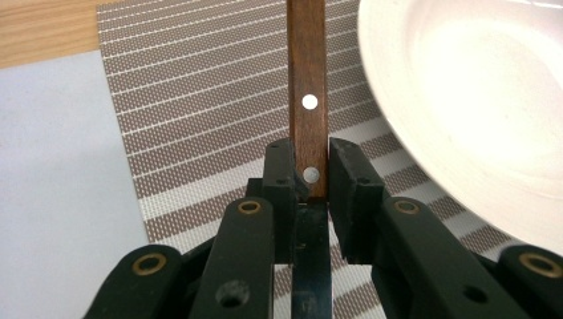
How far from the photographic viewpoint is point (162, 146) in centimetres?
15.6

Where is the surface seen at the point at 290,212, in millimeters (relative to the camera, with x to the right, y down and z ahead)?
(2, 13, 75)

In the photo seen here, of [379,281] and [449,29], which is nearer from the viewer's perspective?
[379,281]

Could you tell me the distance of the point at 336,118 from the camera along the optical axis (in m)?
0.172

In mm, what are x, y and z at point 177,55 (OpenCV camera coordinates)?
(-64, -64, 176)

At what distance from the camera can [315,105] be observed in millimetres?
98

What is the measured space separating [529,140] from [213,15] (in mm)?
212

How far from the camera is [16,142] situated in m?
0.149

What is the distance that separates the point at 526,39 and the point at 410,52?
0.096m

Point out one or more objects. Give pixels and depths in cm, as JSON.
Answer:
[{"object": "wooden-handled knife", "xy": [307, 85], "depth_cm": 9.9}]

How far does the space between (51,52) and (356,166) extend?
0.205 metres

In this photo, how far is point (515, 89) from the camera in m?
0.183

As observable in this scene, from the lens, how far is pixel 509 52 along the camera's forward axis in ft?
0.633

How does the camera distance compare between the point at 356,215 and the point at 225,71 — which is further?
the point at 225,71

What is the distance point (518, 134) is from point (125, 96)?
233 mm

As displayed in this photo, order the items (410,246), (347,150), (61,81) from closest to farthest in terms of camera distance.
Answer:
1. (410,246)
2. (347,150)
3. (61,81)

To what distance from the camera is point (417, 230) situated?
2.46 inches

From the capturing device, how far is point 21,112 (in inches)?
6.08
